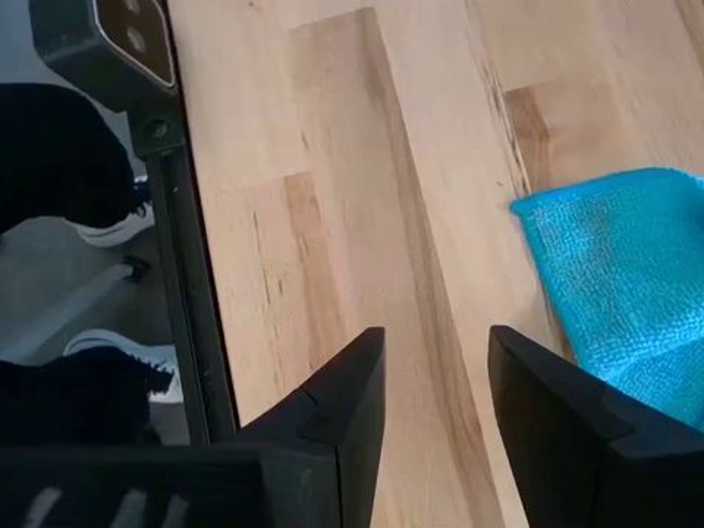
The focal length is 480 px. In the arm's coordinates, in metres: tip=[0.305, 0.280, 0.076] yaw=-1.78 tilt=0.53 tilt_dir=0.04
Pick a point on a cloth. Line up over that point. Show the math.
Cloth: at (700, 270)
Going straight down, the gripper lands at: (453, 341)
Error right in the image ≈ 0.090 m
Error up in the image ≈ 0.026 m
Image right, in the arm's axes = (cos(yaw), sin(yaw)) = (cos(-1.78), sin(-1.78)) = (-0.208, -0.978)
Image up, in the arm's axes = (-sin(yaw), cos(yaw)) = (0.978, -0.208)
Move = error right × image right + error up × image up = 0.090 × (-0.208, -0.978) + 0.026 × (0.978, -0.208) = (0.007, -0.093) m
Target = tip + move = (0.305, 0.280) + (0.007, -0.093) = (0.312, 0.187) m
Length of the move = √(0.007² + (-0.093)²) = 0.093 m
Lined up before moving (within 0.02 m)? 0.093 ≥ 0.02, so no
